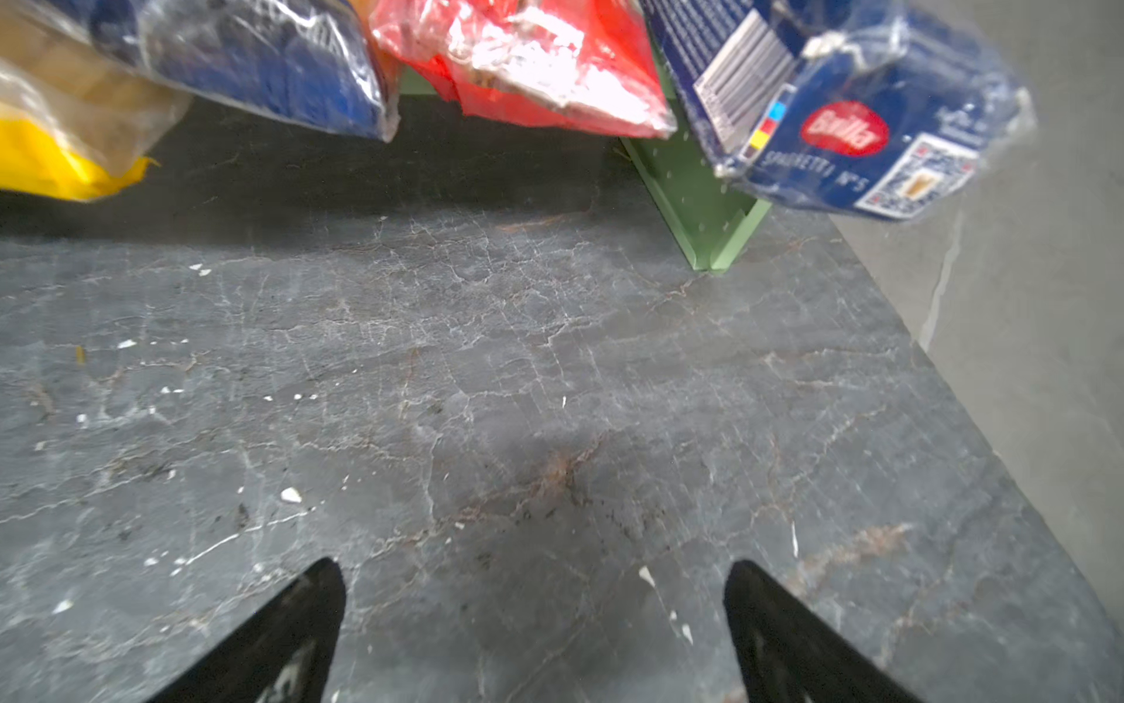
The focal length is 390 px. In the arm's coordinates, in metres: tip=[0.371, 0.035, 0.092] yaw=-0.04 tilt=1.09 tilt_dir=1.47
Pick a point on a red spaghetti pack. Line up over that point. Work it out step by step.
Red spaghetti pack: at (533, 62)
Going straight down, the gripper lands at: (508, 608)
Error right in the picture: about -0.007 m (measured in the arm's xy plane; from this camera angle, the point appears right of the landing spot)
Error up in the picture: about 0.106 m
Picture right, in the arm's axes = (cos(yaw), sin(yaw)) = (cos(-0.04), sin(-0.04)) = (0.999, -0.040)
Picture up, in the arm's axes = (-sin(yaw), cos(yaw)) = (0.040, 0.999)
Move = error right * picture right + error up * picture up = -0.007 * (0.999, -0.040) + 0.106 * (0.040, 0.999) = (-0.003, 0.106) m
Target = tip + move = (0.371, 0.035) + (-0.003, 0.106) = (0.368, 0.141) m
Distance to move = sqrt((-0.003)^2 + 0.106^2) = 0.106 m
Lined up already (within 0.02 m)? 0.106 >= 0.02, so no
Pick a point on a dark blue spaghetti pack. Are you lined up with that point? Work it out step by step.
Dark blue spaghetti pack: at (852, 106)
Going straight down, the gripper lands at: (508, 608)
Error right in the picture: about 0.069 m
Error up in the picture: about 0.085 m
Picture right, in the arm's axes = (cos(yaw), sin(yaw)) = (cos(-0.04), sin(-0.04)) = (0.999, -0.040)
Picture up, in the arm's axes = (-sin(yaw), cos(yaw)) = (0.040, 0.999)
Move = error right * picture right + error up * picture up = 0.069 * (0.999, -0.040) + 0.085 * (0.040, 0.999) = (0.072, 0.082) m
Target = tip + move = (0.371, 0.035) + (0.072, 0.082) = (0.443, 0.117) m
Distance to move = sqrt(0.072^2 + 0.082^2) = 0.109 m
Lined up (within 0.02 m)? 0.109 >= 0.02, so no
